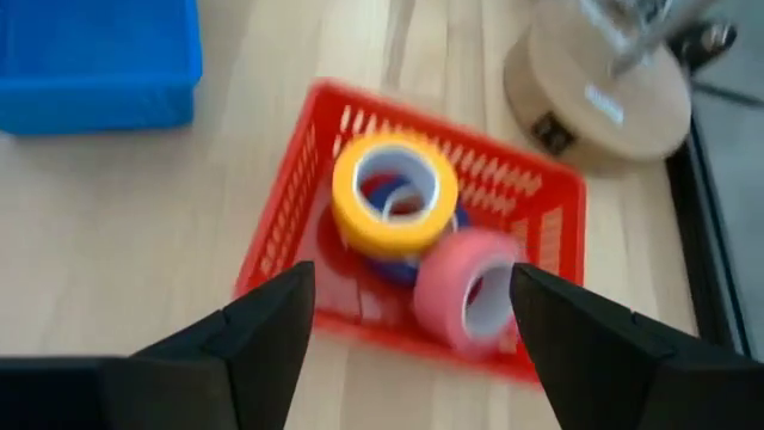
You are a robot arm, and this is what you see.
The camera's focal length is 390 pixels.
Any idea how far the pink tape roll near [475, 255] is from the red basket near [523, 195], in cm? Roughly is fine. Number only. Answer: 7
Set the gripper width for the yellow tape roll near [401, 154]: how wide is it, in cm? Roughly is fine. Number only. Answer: 6
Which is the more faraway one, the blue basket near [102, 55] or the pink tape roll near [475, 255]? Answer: blue basket
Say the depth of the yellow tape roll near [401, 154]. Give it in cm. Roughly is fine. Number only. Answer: 19
